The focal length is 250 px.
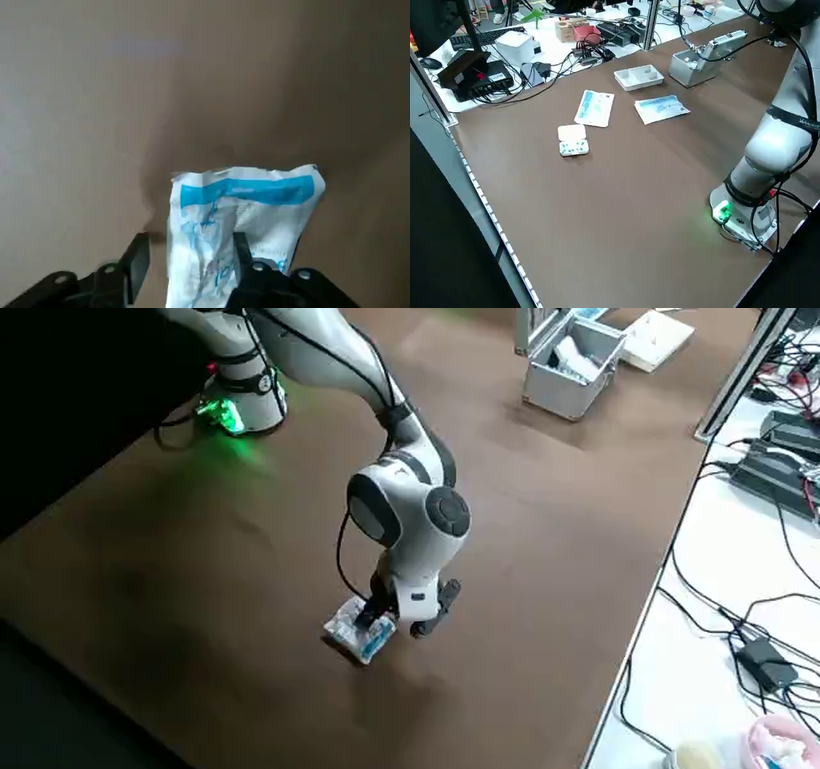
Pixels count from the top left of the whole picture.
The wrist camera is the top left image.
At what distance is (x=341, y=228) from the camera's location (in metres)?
0.183

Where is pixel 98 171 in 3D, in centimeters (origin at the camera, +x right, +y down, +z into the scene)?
(-5.7, 0.8, 13.0)

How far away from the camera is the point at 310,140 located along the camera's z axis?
0.472 feet

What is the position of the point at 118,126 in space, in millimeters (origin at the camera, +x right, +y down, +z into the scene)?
(-43, -14, 121)

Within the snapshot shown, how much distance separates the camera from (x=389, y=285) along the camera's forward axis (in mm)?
229

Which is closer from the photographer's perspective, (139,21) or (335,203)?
(139,21)

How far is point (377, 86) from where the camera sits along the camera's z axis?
136 mm

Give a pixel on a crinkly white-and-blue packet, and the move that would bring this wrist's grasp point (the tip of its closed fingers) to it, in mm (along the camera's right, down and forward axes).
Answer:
(240, 224), offset (28, -15, -14)

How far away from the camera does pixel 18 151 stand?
11.9 centimetres

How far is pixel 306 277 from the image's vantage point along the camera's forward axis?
9.7 centimetres

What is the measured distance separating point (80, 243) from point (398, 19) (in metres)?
0.210

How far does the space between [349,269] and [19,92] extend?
0.258 m

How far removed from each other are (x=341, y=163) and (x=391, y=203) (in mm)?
64

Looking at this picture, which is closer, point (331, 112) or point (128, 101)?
point (128, 101)

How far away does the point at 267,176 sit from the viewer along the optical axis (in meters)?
0.140

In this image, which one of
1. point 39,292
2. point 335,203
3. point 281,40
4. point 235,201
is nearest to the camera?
point 39,292

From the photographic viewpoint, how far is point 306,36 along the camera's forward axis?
11.7 centimetres

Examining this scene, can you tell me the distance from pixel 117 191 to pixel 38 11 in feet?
0.290
